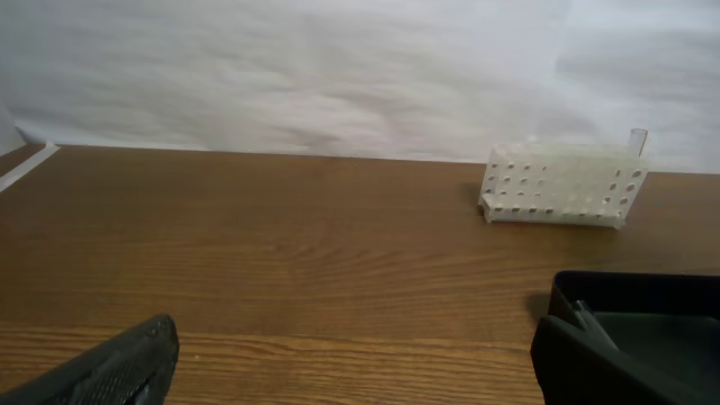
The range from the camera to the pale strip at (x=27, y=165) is 555 mm.
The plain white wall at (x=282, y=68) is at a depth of 565 mm.
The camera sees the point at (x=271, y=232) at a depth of 434 mm.
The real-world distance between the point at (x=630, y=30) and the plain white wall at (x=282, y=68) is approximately 514 mm.
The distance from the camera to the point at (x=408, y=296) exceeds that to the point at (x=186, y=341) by 54 mm.
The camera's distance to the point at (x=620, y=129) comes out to 599 mm.
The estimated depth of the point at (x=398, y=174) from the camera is 579 mm.
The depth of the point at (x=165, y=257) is 387 mm.
